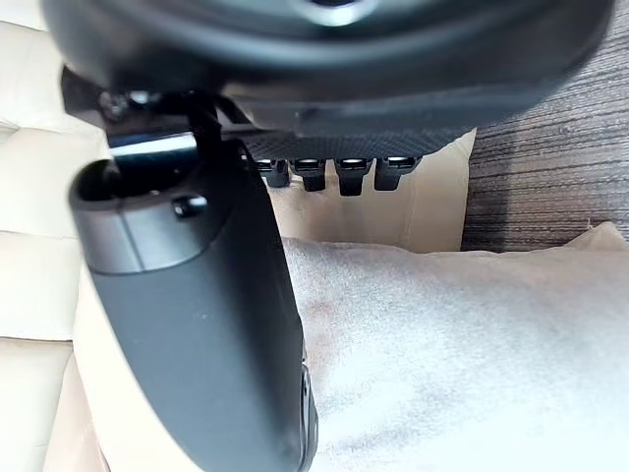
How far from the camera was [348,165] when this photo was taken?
0.125 meters

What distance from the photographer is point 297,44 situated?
0.132 feet

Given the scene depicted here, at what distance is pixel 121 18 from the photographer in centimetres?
3.9

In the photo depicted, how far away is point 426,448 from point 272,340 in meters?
0.097

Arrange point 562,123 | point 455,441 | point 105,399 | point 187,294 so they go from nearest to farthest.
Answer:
point 187,294
point 455,441
point 105,399
point 562,123

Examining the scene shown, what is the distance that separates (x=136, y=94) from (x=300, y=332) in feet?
0.209

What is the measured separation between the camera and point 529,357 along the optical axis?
0.427 feet

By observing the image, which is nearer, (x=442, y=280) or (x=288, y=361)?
(x=288, y=361)

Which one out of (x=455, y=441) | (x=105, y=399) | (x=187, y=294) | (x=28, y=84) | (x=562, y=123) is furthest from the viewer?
(x=28, y=84)

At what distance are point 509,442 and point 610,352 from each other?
2.75 inches

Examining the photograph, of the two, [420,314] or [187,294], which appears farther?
[420,314]

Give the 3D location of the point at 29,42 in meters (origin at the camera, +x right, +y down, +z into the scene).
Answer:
(-0.614, -0.417, 0.599)

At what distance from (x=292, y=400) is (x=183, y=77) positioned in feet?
0.221

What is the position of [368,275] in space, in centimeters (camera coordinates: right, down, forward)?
(2.1, 1.6, 13.1)

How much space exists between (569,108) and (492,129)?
8.8cm

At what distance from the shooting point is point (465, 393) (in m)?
0.120

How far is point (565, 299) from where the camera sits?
15.6 centimetres

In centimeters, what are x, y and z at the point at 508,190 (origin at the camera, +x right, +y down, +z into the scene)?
(25.5, -6.8, 40.2)

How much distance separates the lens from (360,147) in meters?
0.088

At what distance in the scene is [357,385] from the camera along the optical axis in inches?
4.60

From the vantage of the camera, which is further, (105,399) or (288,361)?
(105,399)

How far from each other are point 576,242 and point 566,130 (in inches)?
5.73

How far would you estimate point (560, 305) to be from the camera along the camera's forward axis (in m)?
0.151
